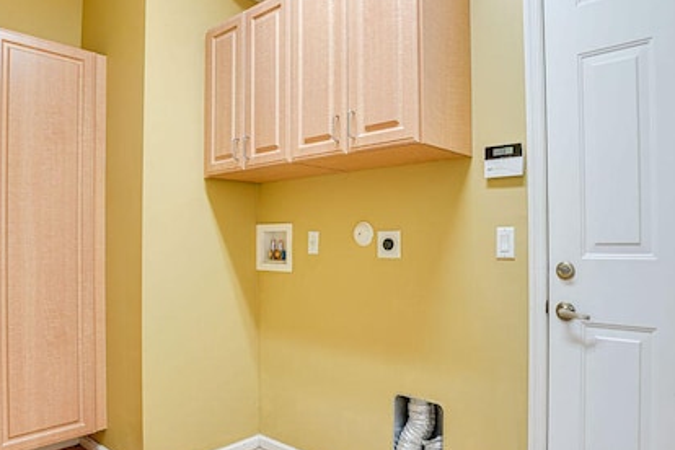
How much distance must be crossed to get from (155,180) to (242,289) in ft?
2.45

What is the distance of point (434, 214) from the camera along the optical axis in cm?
198

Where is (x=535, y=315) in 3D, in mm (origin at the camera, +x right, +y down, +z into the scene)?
(713, 327, 1682)

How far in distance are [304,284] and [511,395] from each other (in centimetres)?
116

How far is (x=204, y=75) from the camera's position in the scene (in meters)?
2.52

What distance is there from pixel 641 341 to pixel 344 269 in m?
1.25

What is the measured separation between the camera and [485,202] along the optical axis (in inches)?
72.3

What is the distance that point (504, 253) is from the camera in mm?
1772

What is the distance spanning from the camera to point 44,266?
7.58ft

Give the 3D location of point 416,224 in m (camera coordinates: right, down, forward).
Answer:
(0.34, 0.00, 2.04)

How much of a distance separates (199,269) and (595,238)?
1812mm

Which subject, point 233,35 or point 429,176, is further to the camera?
point 233,35

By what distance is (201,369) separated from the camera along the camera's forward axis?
243cm

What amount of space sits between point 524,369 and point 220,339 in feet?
5.03

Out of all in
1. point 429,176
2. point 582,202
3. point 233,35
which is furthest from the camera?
point 233,35

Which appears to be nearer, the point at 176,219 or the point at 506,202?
the point at 506,202

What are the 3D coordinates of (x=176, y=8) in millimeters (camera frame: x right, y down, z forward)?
(-795, -1068, 2424)

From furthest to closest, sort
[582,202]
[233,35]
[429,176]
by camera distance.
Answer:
[233,35] → [429,176] → [582,202]

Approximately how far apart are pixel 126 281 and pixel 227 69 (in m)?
1.15

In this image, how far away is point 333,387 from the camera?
2.33 meters

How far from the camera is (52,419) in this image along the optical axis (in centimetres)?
229

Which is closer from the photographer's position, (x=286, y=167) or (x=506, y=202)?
(x=506, y=202)

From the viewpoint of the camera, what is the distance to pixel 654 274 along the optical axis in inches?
57.9
